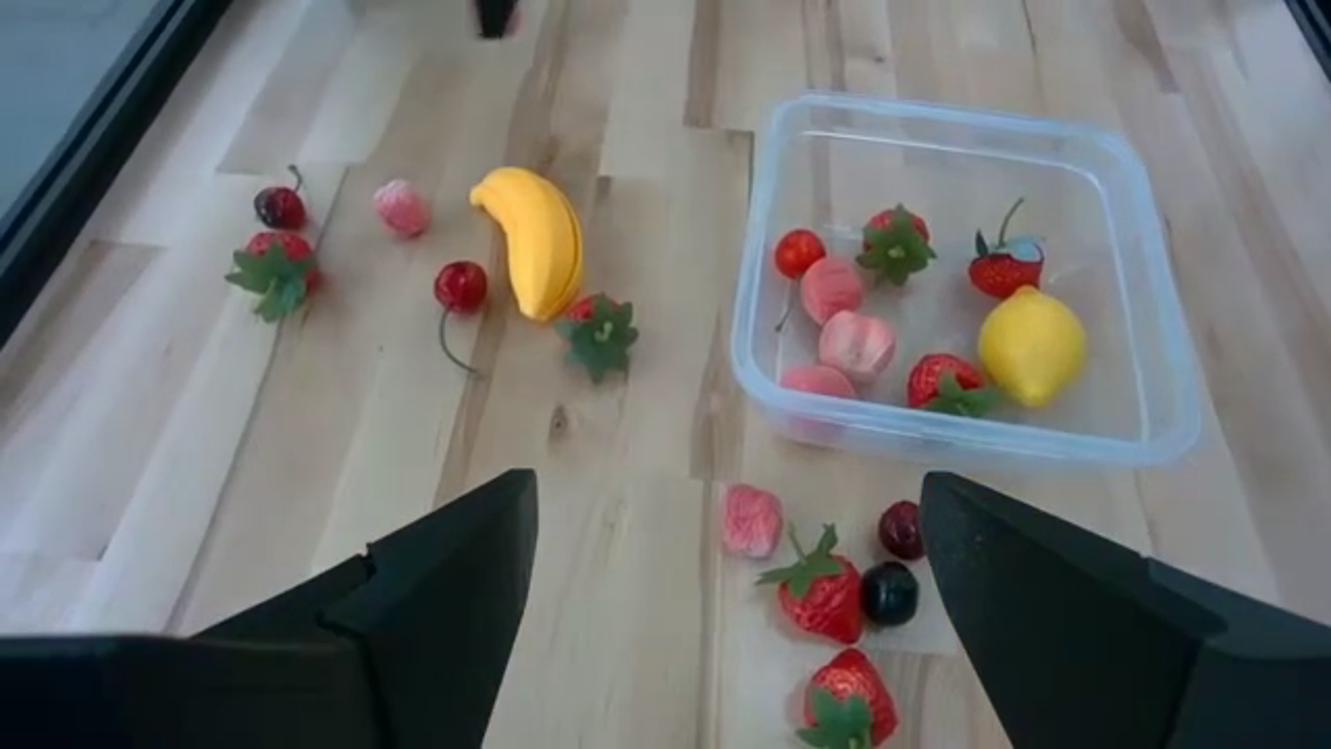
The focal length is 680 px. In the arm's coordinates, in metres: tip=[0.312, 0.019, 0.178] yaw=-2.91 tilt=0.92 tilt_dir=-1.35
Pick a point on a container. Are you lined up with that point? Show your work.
Container: pixel (1159, 313)
Spot straight below the gripper: (698, 682)
Gap right in the image ≈ 0.178 m
Gap up in the image ≈ 0.117 m
Image right, in the arm's axes = (cos(yaw), sin(yaw)) = (cos(-2.91), sin(-2.91)) = (-0.973, -0.230)
Image up, in the arm's axes = (-sin(yaw), cos(yaw)) = (0.230, -0.973)
Move = gap right × image right + gap up × image up = 0.178 × (-0.973, -0.230) + 0.117 × (0.230, -0.973) = (-0.146, -0.155) m
Target = tip + move = (0.312, 0.019) + (-0.146, -0.155) = (0.166, -0.136) m
Length of the move = √((-0.146)² + (-0.155)²) = 0.213 m
Lined up (within 0.02 m)? 0.213 ≥ 0.02, so no
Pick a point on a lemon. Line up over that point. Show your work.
Lemon: pixel (1034, 346)
Spot straight below the gripper: (698, 682)
Gap right in the image ≈ 0.144 m
Gap up in the image ≈ 0.122 m
Image right, in the arm's axes = (cos(yaw), sin(yaw)) = (cos(-2.91), sin(-2.91)) = (-0.973, -0.230)
Image up, in the arm's axes = (-sin(yaw), cos(yaw)) = (0.230, -0.973)
Move = gap right × image right + gap up × image up = 0.144 × (-0.973, -0.230) + 0.122 × (0.230, -0.973) = (-0.112, -0.152) m
Target = tip + move = (0.312, 0.019) + (-0.112, -0.152) = (0.200, -0.133) m
Length of the move = √((-0.112)² + (-0.152)²) = 0.189 m
Lined up before the move (within 0.02 m)? 0.189 ≥ 0.02, so no
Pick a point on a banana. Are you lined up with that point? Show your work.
Banana: pixel (535, 240)
Spot straight below the gripper: (698, 682)
Gap right in the image ≈ -0.075 m
Gap up in the image ≈ 0.189 m
Image right, in the arm's axes = (cos(yaw), sin(yaw)) = (cos(-2.91), sin(-2.91)) = (-0.973, -0.230)
Image up, in the arm's axes = (-sin(yaw), cos(yaw)) = (0.230, -0.973)
Move = gap right × image right + gap up × image up = -0.075 × (-0.973, -0.230) + 0.189 × (0.230, -0.973) = (0.116, -0.167) m
Target = tip + move = (0.312, 0.019) + (0.116, -0.167) = (0.428, -0.148) m
Length of the move = √(0.116² + (-0.167)²) = 0.203 m
Lined up (within 0.02 m)? 0.203 ≥ 0.02, so no
